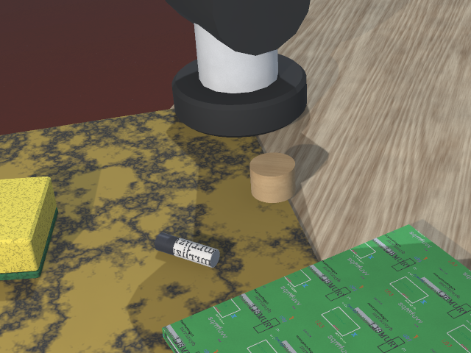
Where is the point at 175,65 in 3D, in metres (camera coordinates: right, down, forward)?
(-0.245, -0.453, 3.163)

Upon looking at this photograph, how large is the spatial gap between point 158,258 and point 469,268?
0.758 ft

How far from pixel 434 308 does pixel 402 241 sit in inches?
2.90

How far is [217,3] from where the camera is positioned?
0.66 metres

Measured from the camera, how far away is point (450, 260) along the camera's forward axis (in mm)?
552

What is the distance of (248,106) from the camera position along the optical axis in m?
0.72

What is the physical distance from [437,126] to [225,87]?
20.6cm

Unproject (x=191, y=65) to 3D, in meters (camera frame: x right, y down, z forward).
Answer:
(-0.045, -0.116, 0.802)

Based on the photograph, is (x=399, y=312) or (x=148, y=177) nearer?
(x=399, y=312)

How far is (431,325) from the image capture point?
0.50 m

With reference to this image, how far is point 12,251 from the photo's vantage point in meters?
0.56

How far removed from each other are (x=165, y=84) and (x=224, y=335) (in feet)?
8.45

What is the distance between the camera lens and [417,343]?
48.6 cm

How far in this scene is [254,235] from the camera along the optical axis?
23.91 inches

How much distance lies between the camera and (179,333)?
507 millimetres

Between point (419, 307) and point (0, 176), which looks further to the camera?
point (0, 176)
